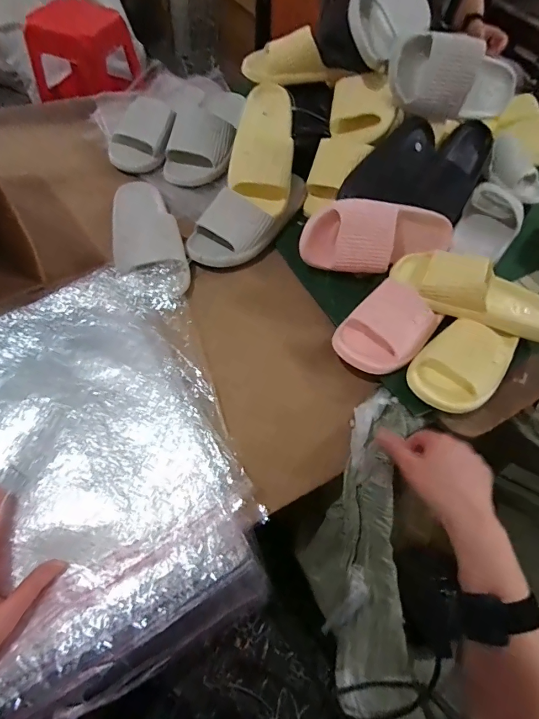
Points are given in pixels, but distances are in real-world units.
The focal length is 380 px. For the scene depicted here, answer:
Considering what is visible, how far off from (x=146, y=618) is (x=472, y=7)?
173.4cm

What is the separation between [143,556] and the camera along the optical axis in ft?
1.325

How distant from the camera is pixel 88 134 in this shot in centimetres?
81.0

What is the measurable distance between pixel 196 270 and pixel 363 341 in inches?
11.44

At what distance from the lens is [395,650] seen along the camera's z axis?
500mm

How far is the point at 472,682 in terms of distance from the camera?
33.0 centimetres

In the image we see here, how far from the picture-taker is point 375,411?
513 millimetres

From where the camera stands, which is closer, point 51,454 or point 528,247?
point 51,454

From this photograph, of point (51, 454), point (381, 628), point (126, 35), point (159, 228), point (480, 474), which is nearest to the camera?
point (480, 474)

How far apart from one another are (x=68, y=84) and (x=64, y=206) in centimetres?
153.6

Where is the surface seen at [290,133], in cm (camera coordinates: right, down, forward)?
(3.7, -40.7, 69.1)

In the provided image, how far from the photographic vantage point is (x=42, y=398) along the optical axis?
18.87 inches

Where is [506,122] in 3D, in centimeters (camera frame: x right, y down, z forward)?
(58.3, -58.5, 94.3)

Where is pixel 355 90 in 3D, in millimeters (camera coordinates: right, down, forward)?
(149, -463, 658)

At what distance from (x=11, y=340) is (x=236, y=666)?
1.634 feet

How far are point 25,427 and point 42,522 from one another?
0.120 metres

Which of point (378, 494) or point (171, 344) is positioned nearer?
point (378, 494)

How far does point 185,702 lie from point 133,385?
359mm

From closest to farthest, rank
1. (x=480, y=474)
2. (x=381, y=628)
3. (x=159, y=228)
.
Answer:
(x=480, y=474) < (x=381, y=628) < (x=159, y=228)

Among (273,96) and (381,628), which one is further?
(273,96)

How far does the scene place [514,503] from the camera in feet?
2.410

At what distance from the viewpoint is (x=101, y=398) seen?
1.601ft

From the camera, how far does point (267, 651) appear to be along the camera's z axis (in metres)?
0.474
